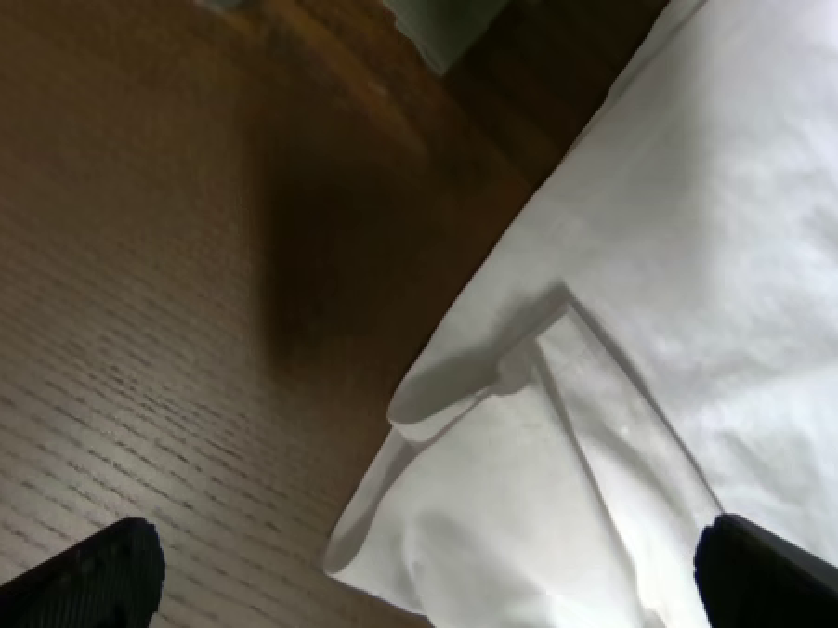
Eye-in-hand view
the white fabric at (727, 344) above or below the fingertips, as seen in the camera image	above
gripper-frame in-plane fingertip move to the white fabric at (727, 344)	11 cm to the right / 3 cm down
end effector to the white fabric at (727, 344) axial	13 cm
